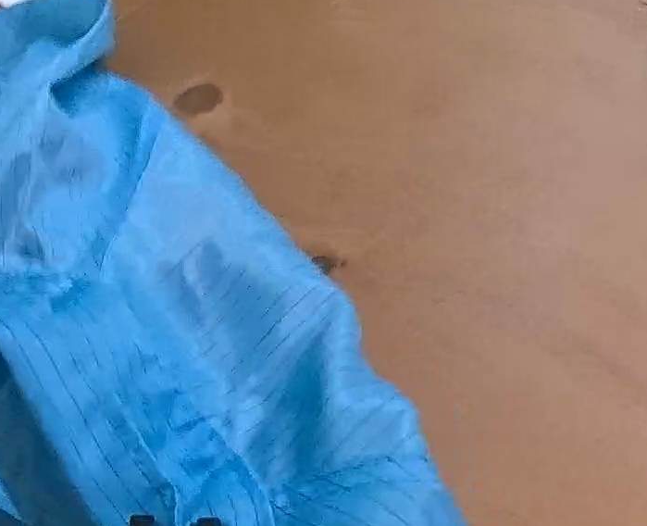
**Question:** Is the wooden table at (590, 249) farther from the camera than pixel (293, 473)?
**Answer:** Yep.

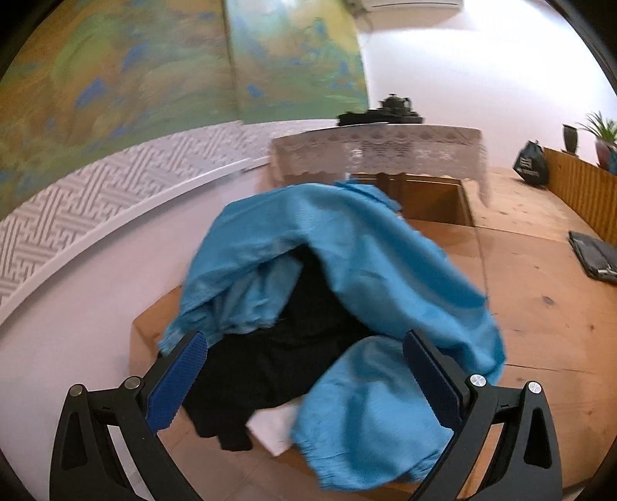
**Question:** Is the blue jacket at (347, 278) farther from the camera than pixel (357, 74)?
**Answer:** Nope.

